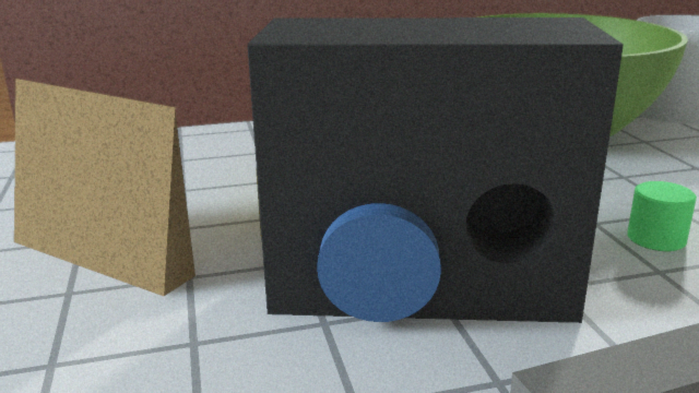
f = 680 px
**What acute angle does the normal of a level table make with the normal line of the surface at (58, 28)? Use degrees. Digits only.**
90

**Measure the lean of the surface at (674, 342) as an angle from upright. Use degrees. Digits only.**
90

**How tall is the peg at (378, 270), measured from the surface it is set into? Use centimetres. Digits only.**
1

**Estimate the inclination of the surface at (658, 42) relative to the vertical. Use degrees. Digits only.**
10

